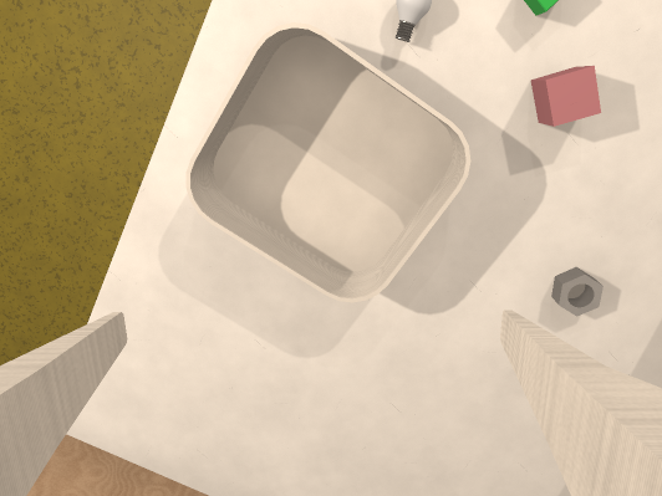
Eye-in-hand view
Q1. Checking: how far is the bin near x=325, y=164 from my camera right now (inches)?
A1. 17.9 in

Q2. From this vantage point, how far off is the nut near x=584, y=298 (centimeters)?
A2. 47.1 cm

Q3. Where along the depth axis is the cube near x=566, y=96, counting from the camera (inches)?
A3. 15.1 in

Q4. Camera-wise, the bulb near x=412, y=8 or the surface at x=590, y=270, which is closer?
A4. The bulb near x=412, y=8

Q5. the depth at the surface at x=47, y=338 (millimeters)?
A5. 1577 mm

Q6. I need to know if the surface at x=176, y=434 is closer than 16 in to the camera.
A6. No

